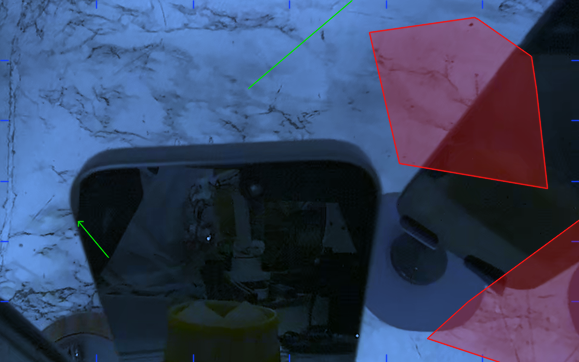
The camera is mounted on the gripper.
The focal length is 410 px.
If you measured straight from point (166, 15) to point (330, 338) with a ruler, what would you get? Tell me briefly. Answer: Around 27.5 cm.
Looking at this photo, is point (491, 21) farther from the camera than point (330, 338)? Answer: yes
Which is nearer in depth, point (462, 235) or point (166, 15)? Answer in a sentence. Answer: The closer one is point (462, 235).
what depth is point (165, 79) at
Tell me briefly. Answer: Roughly 29.5 cm.
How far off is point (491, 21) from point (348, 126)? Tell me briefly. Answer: Just about 14.1 cm.
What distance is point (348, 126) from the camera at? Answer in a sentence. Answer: It's 29.9 cm away.
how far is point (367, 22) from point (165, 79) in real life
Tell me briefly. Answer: Roughly 16.1 cm in a straight line.
